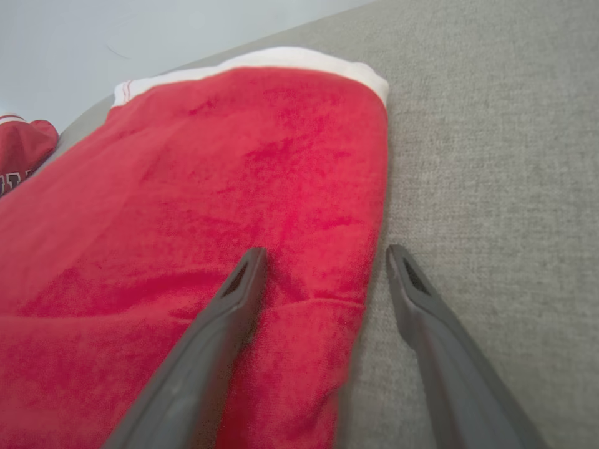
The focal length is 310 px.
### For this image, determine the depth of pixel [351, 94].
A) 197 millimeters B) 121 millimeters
B

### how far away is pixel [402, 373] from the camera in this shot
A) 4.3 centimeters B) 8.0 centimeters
B

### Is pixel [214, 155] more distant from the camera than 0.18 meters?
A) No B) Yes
A

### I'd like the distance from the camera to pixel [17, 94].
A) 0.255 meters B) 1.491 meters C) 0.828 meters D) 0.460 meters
C

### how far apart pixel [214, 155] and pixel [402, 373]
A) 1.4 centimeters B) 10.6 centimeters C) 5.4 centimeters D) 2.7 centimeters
B

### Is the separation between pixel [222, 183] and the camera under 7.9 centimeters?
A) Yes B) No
B

